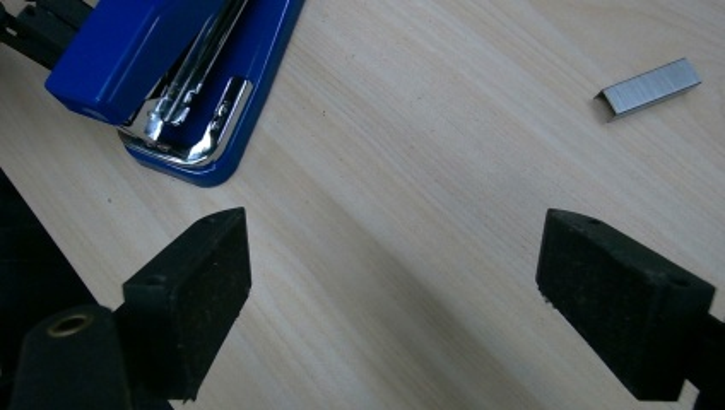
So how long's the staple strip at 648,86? Estimated 3.7 centimetres.
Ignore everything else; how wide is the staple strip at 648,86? Maybe 1.2 centimetres.
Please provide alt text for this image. An open blue stapler and a strip of staples lie on a wooden-patterned table in front of a black gripper.
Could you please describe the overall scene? The photo looks down on a light tabletop with a wood-grain pattern, where a blue stapler sits open at the upper left and a silver strip of staples lies at the upper right. Two black gripper fingers extend into view from the lower left and lower right, with nothing held between them.
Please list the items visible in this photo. A stapler, a strip of staples, gripper fingers, and a tabletop.
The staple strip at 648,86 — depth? It's roughly 15.1 centimetres from the lens.
